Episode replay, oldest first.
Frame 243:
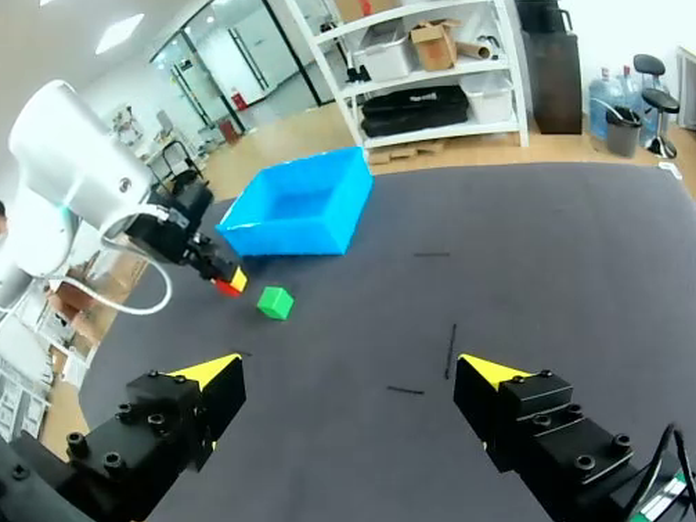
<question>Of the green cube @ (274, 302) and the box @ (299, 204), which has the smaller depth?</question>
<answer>The green cube.</answer>
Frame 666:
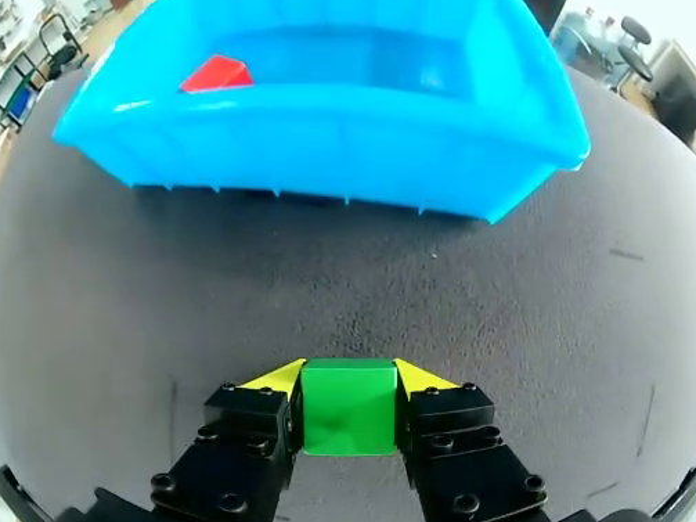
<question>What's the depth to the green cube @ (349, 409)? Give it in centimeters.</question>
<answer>8.6 cm.</answer>
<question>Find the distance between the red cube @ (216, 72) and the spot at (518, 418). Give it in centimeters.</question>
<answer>23.9 cm.</answer>
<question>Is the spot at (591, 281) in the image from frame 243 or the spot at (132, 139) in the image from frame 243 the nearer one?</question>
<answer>The spot at (591, 281) in the image from frame 243.</answer>
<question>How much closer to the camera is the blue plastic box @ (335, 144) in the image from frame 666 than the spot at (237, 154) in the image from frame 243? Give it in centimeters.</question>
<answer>338.7 cm.</answer>
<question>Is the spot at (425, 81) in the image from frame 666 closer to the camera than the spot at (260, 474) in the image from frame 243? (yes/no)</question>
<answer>Yes.</answer>
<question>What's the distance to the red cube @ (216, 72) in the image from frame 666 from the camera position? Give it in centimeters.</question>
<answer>12.6 cm.</answer>
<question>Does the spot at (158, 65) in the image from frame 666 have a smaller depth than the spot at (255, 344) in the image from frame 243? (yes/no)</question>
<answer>Yes.</answer>
